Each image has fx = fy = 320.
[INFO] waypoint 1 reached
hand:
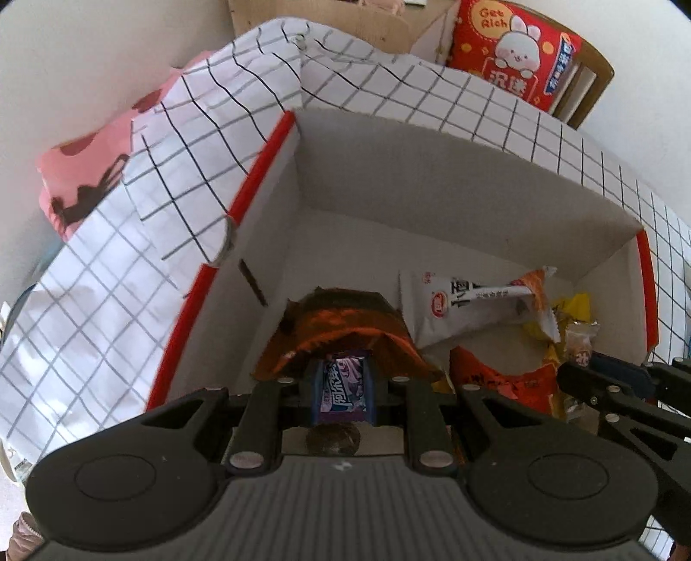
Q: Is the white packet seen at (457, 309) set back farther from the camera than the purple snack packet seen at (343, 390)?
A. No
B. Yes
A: B.
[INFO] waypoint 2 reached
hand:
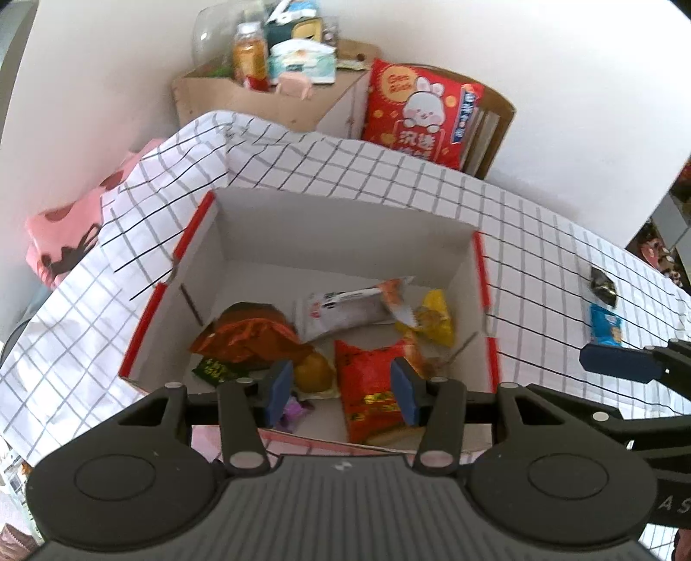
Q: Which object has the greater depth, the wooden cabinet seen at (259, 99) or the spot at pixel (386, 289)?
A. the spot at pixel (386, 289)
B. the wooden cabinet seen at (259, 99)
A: B.
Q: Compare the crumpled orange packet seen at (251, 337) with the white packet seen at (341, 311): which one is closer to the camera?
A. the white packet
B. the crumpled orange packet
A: B.
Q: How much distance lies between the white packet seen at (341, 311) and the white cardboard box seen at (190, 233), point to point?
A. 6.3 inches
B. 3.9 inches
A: A.
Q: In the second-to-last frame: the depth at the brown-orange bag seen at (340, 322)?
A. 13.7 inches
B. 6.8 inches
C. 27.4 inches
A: B.
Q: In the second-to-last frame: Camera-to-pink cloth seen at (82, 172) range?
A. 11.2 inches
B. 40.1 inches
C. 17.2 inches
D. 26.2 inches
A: A.
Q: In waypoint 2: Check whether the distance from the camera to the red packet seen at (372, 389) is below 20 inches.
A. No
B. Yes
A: B.
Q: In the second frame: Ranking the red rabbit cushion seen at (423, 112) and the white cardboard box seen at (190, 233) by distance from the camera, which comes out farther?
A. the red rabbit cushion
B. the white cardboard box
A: A.
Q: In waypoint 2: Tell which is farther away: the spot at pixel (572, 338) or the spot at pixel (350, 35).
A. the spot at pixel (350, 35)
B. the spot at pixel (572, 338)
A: A.
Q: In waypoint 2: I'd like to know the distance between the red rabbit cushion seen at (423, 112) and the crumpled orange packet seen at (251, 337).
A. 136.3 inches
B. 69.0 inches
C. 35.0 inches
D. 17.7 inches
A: C.
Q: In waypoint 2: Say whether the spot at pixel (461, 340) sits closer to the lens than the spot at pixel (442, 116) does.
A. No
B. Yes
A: B.
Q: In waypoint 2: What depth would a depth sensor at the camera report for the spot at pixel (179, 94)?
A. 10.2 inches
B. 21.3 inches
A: B.
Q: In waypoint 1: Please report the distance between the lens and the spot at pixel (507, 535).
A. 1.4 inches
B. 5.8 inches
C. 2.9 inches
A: A.
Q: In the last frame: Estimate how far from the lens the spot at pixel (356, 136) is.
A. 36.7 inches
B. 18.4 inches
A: A.
